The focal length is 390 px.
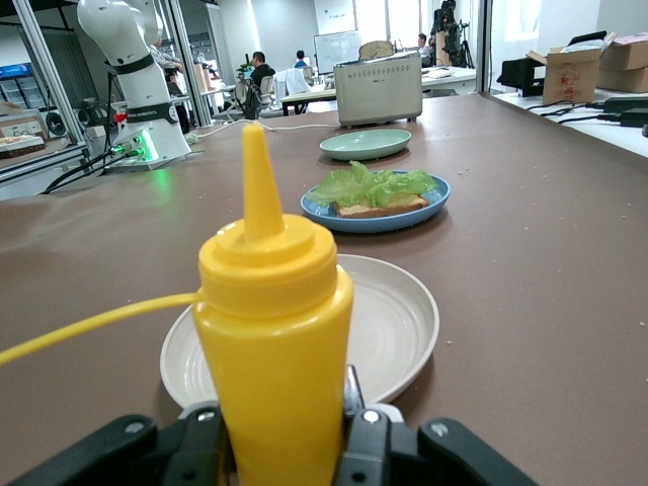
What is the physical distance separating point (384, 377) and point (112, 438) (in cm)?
17.3

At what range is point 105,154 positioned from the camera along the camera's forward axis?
99.3cm

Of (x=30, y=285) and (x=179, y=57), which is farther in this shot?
(x=179, y=57)

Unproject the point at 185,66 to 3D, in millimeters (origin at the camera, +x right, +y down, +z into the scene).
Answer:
(-610, -774, 1687)

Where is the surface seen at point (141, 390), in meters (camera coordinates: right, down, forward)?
(-0.131, 0.103, 0.275)

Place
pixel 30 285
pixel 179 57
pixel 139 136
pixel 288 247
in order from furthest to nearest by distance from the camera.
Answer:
pixel 179 57 > pixel 139 136 > pixel 30 285 > pixel 288 247

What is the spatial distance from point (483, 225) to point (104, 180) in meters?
0.862

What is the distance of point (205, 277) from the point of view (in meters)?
0.089

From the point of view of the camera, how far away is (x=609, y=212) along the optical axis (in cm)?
43.8

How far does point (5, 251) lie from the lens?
570 millimetres

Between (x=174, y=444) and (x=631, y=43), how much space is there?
1.433 meters

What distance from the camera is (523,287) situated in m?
0.329

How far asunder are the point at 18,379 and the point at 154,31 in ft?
3.206

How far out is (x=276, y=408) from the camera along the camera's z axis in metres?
0.096

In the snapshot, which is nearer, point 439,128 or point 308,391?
point 308,391

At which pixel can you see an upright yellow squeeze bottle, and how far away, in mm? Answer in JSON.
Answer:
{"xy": [273, 334], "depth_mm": 85}

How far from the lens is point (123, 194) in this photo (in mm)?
783

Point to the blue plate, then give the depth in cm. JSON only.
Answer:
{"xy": [425, 207], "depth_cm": 44.9}

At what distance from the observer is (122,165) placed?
1.017m
